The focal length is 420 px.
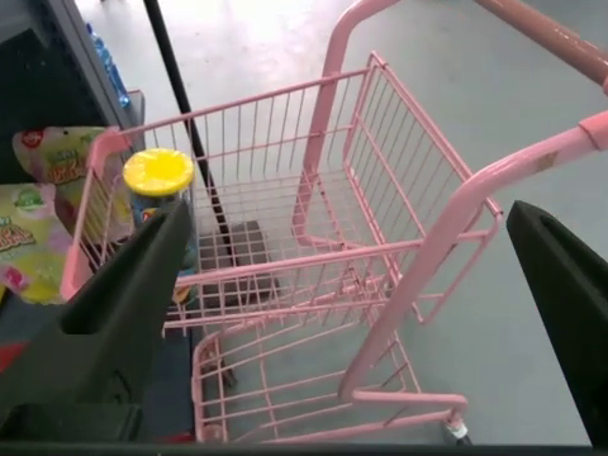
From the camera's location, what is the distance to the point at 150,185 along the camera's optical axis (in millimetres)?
406

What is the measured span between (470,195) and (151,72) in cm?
213.2

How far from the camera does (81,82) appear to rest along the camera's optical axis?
671mm

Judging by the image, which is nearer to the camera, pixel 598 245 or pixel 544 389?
pixel 544 389

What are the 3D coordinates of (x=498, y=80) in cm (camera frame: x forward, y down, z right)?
(202.0, -72.5, 95.5)

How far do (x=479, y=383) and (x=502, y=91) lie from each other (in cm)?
147.1

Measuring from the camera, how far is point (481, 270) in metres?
1.266

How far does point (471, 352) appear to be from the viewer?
3.665 feet

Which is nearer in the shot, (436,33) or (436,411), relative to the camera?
(436,411)

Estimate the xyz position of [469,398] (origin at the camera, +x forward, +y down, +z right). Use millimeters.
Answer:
(1040, 431, 418)

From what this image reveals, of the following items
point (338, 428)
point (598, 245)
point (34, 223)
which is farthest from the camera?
point (598, 245)

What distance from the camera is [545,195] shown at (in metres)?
1.497

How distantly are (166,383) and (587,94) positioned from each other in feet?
7.013

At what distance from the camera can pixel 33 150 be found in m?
0.689

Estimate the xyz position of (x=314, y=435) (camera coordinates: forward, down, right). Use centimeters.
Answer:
(95.6, 47.7, 2.5)

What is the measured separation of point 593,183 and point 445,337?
0.909 m

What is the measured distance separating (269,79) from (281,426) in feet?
5.584

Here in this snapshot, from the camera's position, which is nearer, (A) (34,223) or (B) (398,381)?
(A) (34,223)

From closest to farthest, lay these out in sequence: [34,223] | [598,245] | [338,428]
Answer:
[34,223] < [338,428] < [598,245]

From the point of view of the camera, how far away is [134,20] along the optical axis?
2.452 meters

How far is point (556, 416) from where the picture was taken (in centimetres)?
98.6

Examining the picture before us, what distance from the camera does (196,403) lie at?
3.079 feet

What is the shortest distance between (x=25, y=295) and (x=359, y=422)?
75.3 cm
